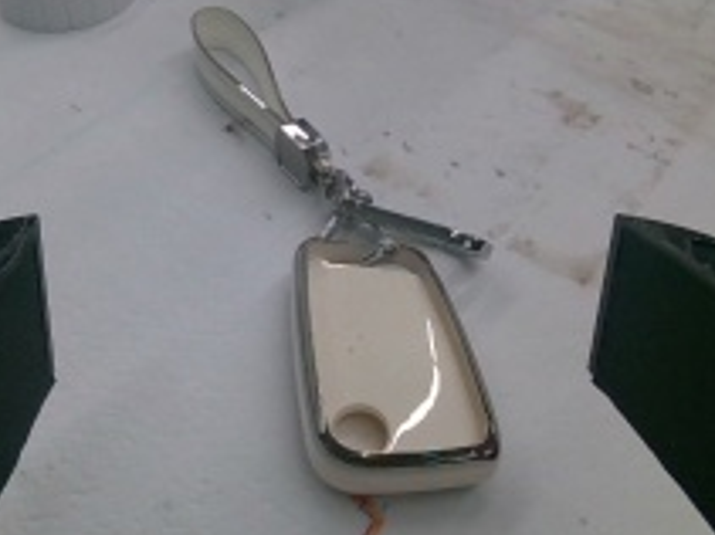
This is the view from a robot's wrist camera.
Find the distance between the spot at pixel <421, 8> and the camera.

30.2 cm

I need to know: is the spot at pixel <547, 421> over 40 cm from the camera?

No

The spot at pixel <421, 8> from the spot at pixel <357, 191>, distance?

12.5 cm

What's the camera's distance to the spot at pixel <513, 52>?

28.3 cm

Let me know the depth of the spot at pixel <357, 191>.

21.3 cm

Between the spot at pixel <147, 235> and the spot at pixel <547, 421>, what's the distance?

11.9 cm

